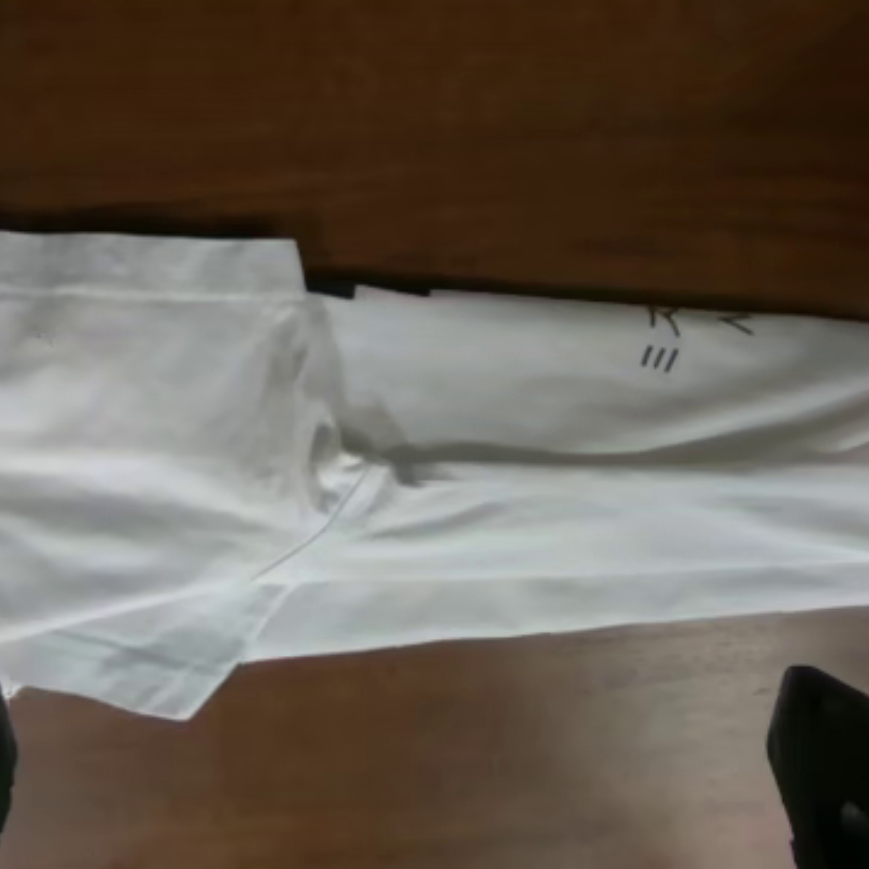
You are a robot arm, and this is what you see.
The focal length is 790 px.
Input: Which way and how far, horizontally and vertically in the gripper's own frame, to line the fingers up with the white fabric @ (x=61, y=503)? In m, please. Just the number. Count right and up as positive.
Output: -0.12, -0.07
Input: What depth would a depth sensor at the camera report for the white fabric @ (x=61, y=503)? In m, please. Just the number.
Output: 0.28
